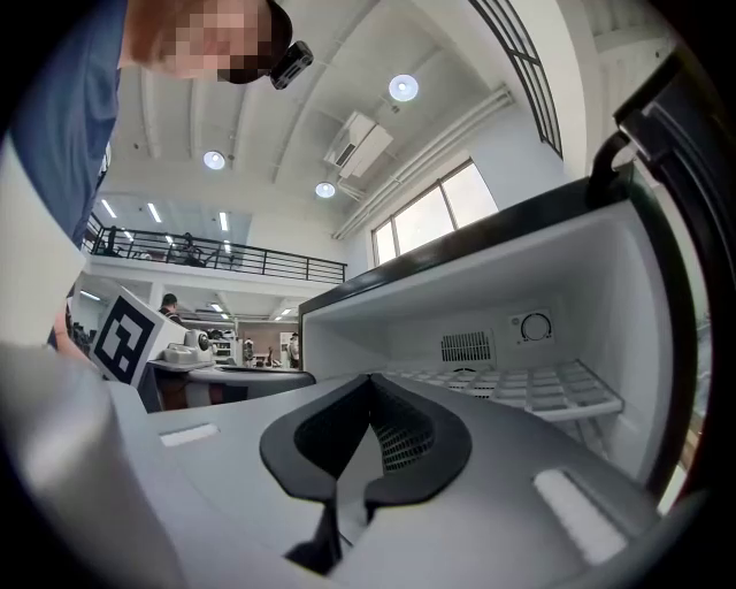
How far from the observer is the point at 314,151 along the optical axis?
3505mm

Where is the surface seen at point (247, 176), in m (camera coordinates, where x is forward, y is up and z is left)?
(3.849, 3.276, 3.487)

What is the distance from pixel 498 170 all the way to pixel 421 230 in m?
2.05

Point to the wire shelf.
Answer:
(539, 389)

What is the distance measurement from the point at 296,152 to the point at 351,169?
1.49 metres

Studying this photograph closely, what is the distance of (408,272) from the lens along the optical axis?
0.14 metres

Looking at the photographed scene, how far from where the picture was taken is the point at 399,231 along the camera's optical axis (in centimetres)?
445.6

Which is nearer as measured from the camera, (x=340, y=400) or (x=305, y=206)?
(x=340, y=400)

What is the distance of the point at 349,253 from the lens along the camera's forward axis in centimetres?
552.4

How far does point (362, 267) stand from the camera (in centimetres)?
491.2

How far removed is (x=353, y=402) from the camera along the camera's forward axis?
0.08 m

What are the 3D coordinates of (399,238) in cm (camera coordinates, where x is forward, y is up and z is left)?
(443.3, 137.4, -78.7)

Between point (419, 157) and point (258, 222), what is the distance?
14.318ft

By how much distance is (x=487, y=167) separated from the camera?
235.8cm

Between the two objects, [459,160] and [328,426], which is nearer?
[328,426]

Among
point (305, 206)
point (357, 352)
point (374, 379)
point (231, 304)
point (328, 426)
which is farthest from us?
point (305, 206)

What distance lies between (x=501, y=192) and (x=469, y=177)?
987 mm

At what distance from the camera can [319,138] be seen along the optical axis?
10.484 ft
